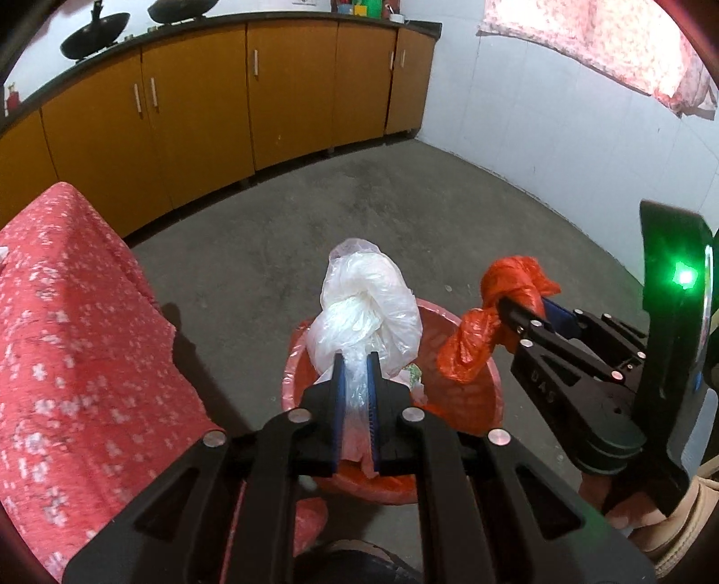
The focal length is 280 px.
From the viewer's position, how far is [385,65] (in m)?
1.046

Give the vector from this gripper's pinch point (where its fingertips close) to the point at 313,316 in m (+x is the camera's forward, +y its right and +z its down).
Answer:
(0.566, -0.114, 0.027)

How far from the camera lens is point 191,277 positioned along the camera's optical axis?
2.440ft

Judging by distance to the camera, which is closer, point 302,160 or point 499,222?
point 499,222

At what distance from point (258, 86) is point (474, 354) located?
3.613 feet

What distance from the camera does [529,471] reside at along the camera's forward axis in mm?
50

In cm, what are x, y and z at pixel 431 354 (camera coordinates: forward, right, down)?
(42.8, 11.7, 10.0)

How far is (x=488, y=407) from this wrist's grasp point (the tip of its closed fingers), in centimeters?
27.2

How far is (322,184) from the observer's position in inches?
43.78

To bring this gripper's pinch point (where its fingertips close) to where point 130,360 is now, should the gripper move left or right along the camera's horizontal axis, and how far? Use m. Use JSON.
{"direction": "left", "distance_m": 0.218}

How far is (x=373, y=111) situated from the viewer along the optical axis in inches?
48.40

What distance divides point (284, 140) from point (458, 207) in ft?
2.627

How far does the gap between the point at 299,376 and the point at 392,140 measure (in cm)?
165.1

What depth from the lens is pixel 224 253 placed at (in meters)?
0.817

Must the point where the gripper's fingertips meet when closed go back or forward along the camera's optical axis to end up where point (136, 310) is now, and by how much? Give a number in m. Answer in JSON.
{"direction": "forward", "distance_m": 0.203}

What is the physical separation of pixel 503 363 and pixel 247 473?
726 millimetres

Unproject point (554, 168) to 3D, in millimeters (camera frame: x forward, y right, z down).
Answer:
(1098, 1049, -665)

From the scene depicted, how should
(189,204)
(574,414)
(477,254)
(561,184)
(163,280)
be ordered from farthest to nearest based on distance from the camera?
(561,184) > (189,204) > (477,254) > (163,280) > (574,414)

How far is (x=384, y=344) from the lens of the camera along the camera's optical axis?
0.128m

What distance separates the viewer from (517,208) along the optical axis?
117.3cm

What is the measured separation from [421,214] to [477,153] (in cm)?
80.0

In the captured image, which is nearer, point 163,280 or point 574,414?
point 574,414

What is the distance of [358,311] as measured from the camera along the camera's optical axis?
13.1 centimetres

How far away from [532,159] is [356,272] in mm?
1579

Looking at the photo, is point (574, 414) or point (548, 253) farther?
point (548, 253)

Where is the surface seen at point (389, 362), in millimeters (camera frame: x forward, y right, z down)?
(130, 15, 34)

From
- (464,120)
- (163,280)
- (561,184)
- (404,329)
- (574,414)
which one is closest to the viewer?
(574,414)
